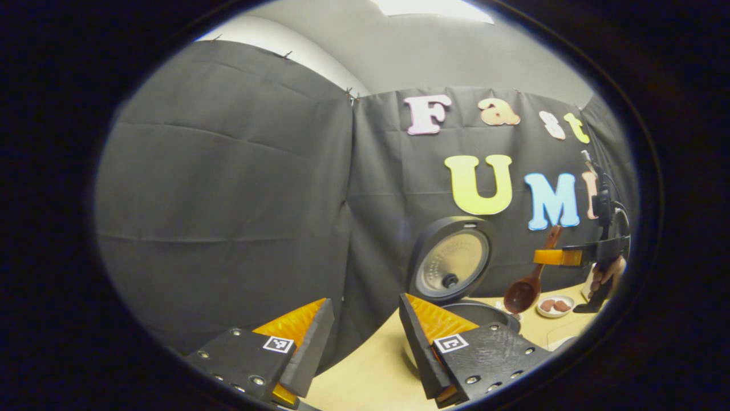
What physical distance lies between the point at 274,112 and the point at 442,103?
38.04 inches

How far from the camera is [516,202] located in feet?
2.177

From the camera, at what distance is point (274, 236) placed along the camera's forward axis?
25.20 inches

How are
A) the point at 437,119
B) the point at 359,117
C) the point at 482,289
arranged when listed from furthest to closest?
1. the point at 359,117
2. the point at 437,119
3. the point at 482,289

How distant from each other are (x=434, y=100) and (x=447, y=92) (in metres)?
0.145

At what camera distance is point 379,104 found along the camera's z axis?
3.581 feet

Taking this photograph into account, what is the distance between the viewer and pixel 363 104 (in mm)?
1146

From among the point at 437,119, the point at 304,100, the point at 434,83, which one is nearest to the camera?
the point at 304,100

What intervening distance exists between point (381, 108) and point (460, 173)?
745mm

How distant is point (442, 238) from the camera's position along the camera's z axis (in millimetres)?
352

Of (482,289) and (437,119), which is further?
(437,119)

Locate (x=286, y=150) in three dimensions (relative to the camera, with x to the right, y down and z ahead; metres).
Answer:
(-0.350, -0.291, 0.719)

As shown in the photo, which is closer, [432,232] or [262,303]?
[432,232]

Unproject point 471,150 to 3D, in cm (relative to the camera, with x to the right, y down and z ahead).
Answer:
(55.6, -34.3, 79.5)

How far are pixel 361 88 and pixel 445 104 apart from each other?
234.8 cm

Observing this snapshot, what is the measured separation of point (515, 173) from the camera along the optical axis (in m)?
0.675

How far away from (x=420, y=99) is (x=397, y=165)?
58.6cm

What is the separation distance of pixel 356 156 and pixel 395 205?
423mm

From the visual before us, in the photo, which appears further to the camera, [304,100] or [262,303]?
[304,100]

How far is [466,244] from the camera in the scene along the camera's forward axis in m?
0.376

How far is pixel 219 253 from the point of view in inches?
17.69

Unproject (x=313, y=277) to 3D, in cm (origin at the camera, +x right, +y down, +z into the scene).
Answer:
(-23.7, 36.2, 76.2)

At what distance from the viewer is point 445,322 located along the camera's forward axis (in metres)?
0.093
